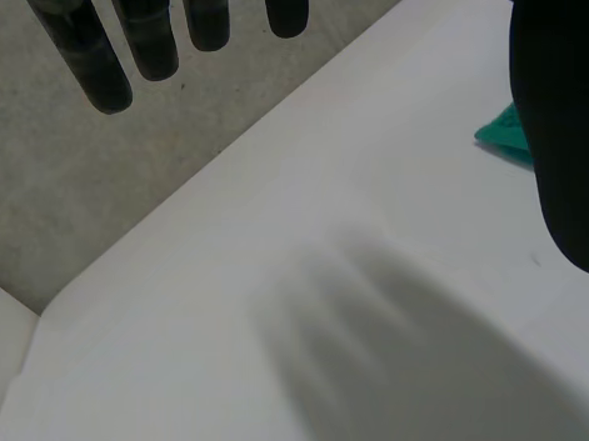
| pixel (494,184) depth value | 27.6 centimetres. |
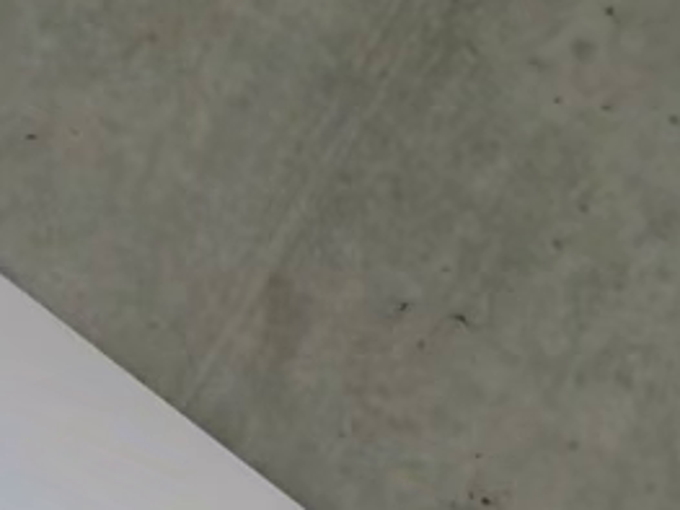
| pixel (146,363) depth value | 73.7 centimetres. |
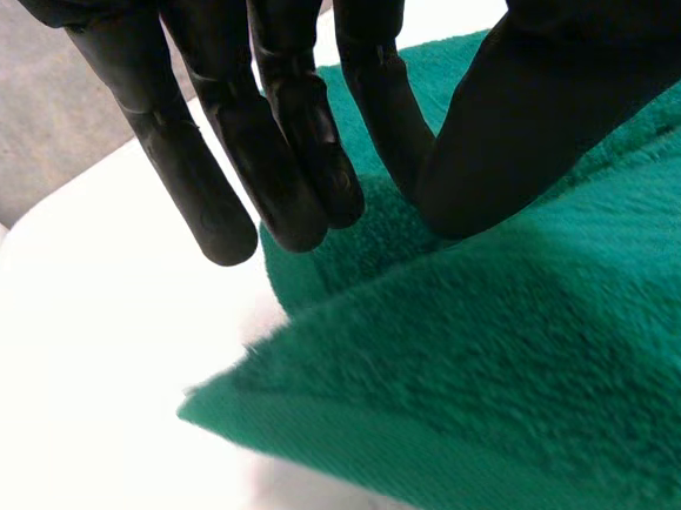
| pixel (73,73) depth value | 54.2 centimetres. |
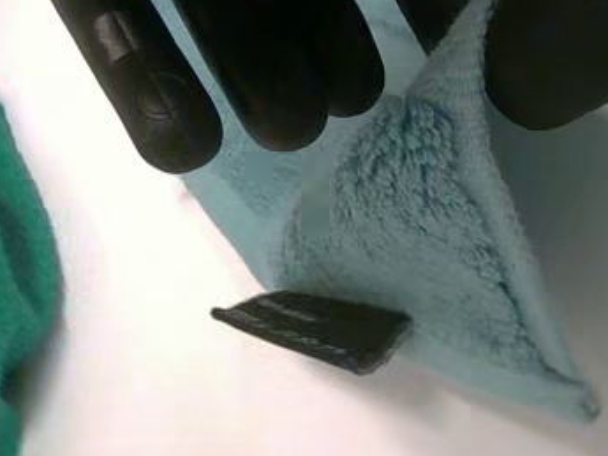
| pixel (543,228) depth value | 19.5 centimetres. |
